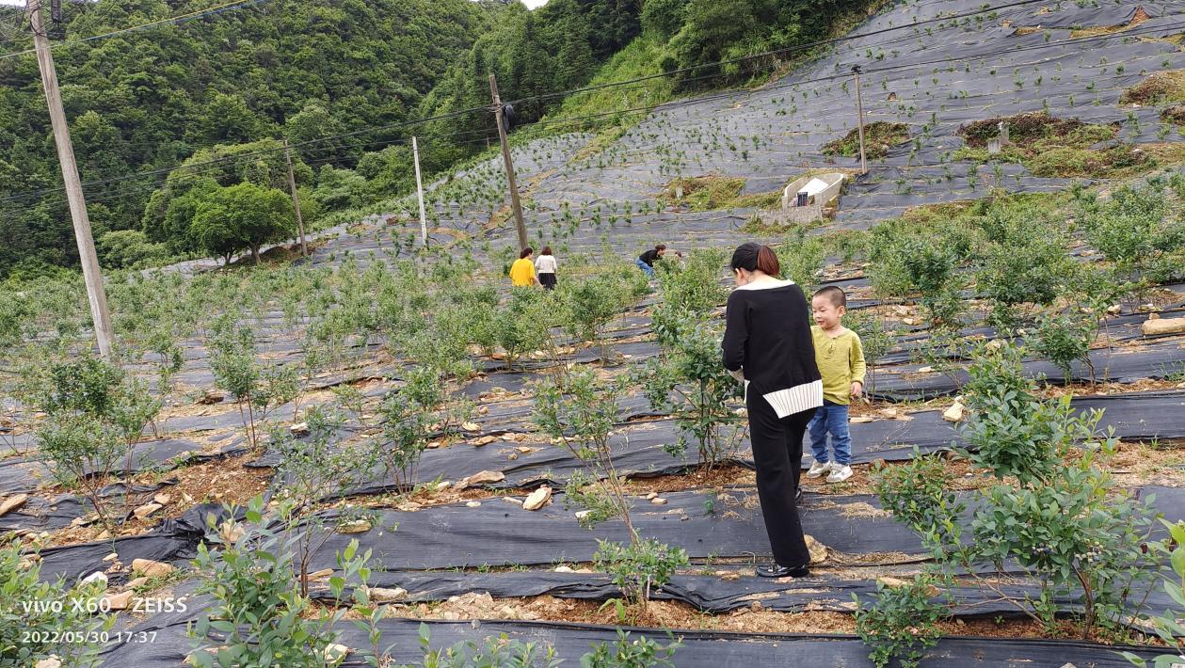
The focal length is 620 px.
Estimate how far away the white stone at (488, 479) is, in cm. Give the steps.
Edges: (466, 478), (505, 476)
Physical size ~ 31.3 cm
Apparent size = sqrt((505 - 466)**2 + (478 - 476)**2) = 39 px
Distance from the camera = focal length * physical size / apparent size = 620 * 31.3 / 39 = 497.6 cm
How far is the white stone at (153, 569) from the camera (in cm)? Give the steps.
Edges: (130, 565), (174, 571)
Physical size ~ 29.0 cm
Apparent size = sqrt((174 - 130)**2 + (571 - 565)**2) = 44 px
Distance from the camera = focal length * physical size / apparent size = 620 * 29.0 / 44 = 408.6 cm
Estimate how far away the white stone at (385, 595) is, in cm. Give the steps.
Edges: (368, 593), (408, 594)
Physical size ~ 22.2 cm
Apparent size = sqrt((408 - 368)**2 + (594 - 593)**2) = 40 px
Distance from the camera = focal length * physical size / apparent size = 620 * 22.2 / 40 = 344.1 cm
